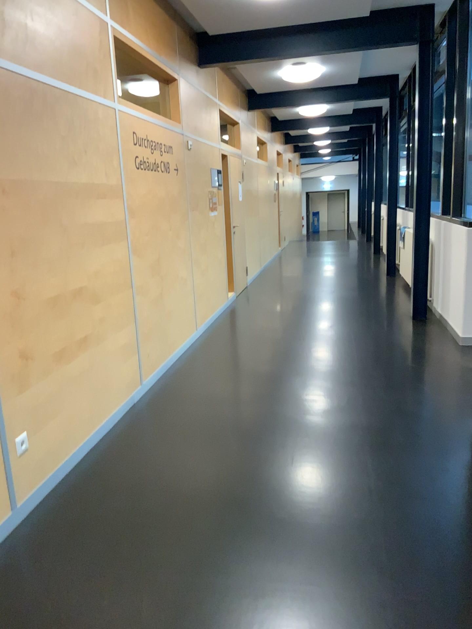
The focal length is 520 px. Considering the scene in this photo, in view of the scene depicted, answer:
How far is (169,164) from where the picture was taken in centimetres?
466

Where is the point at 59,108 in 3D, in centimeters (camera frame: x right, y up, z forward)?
(-94, 107, 280)

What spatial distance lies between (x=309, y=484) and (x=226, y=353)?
2439 mm

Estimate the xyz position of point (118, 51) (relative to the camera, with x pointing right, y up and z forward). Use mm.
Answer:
(-831, 1819, 3721)

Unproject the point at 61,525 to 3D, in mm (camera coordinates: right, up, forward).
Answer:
(-794, -999, 2398)

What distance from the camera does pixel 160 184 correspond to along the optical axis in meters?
4.38

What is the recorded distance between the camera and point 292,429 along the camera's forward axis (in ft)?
10.7

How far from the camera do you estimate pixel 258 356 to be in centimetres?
485

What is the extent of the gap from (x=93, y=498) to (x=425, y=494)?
162 cm

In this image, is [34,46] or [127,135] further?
[127,135]

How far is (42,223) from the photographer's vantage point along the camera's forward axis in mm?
2613

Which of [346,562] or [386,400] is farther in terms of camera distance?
[386,400]

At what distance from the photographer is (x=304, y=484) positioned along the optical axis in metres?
2.63

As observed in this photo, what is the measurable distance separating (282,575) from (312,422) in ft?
4.59

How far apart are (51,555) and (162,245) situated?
8.86 feet

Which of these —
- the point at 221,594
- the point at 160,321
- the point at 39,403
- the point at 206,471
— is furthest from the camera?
the point at 160,321

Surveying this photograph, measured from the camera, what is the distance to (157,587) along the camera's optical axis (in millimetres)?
1979

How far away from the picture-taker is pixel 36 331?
256 centimetres

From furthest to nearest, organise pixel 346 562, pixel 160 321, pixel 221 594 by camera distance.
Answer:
1. pixel 160 321
2. pixel 346 562
3. pixel 221 594

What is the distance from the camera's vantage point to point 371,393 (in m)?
3.79

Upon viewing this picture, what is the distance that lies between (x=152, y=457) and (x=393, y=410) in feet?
5.26

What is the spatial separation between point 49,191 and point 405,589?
2.39 meters

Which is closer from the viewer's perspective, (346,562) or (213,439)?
(346,562)
